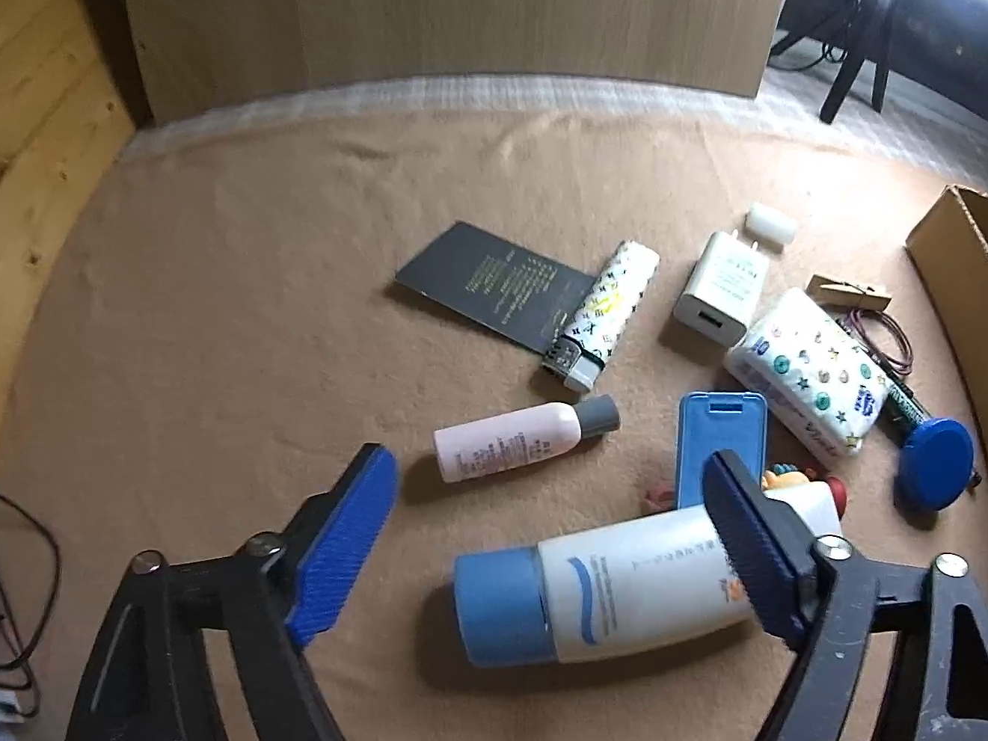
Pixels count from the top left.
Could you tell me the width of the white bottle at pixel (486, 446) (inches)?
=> 0.8
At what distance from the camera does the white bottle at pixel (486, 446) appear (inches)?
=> 6.3
